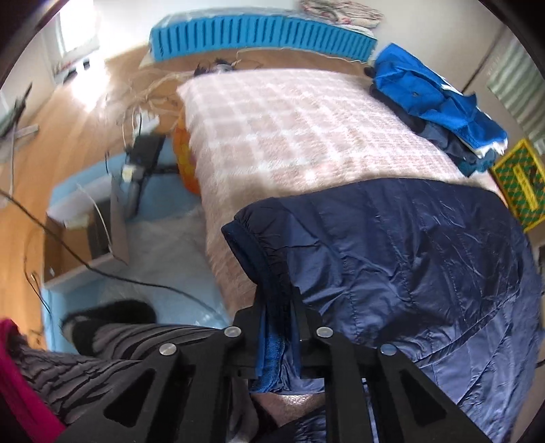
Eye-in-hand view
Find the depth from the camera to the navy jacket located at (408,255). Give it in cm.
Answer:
14 cm
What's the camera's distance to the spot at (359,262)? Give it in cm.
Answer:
13 cm
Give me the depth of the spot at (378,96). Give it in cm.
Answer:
31 cm
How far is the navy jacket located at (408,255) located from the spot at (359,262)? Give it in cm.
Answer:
5 cm
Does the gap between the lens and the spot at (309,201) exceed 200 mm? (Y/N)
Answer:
N
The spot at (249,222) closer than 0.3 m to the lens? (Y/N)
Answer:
Y
